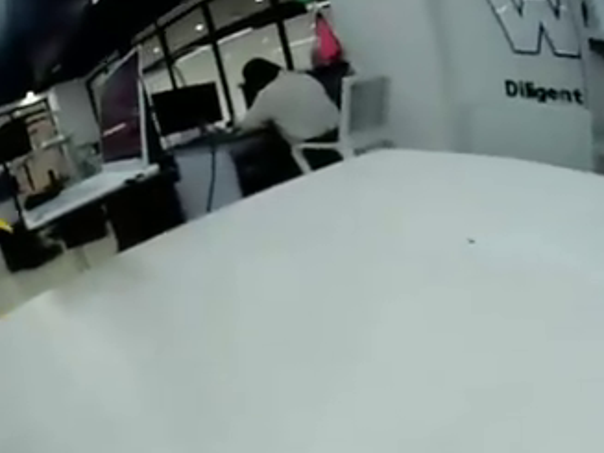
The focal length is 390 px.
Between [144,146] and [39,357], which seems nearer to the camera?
[39,357]

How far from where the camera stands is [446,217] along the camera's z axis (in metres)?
0.57

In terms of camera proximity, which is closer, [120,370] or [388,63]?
[120,370]

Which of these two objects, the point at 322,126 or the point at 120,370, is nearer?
the point at 120,370

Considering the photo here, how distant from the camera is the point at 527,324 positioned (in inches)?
11.85

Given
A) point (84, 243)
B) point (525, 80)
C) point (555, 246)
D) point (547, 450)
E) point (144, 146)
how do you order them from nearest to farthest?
point (547, 450)
point (555, 246)
point (144, 146)
point (525, 80)
point (84, 243)

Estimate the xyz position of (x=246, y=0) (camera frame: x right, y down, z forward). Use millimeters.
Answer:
(-428, -2248, 3385)

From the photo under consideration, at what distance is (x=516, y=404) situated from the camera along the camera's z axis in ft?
0.73

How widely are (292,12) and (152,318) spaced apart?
347.1cm

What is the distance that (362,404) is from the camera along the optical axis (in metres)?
0.24

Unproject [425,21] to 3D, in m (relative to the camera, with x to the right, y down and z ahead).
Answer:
(0.719, -1.147, 1.887)

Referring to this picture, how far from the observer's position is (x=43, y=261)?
2.91m

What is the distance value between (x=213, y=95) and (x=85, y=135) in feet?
8.91

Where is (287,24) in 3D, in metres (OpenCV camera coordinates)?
(-0.057, -1.860, 3.267)

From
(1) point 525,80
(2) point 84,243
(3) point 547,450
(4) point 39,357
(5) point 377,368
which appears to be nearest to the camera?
(3) point 547,450

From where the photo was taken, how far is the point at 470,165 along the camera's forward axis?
0.88 meters

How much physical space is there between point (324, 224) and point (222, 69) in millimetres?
3759

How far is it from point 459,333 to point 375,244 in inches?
8.04

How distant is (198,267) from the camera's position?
0.50m

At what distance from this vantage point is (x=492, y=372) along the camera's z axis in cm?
25.4

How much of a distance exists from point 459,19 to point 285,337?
2206 mm

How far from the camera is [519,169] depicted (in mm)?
823

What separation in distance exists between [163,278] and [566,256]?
52.1 cm
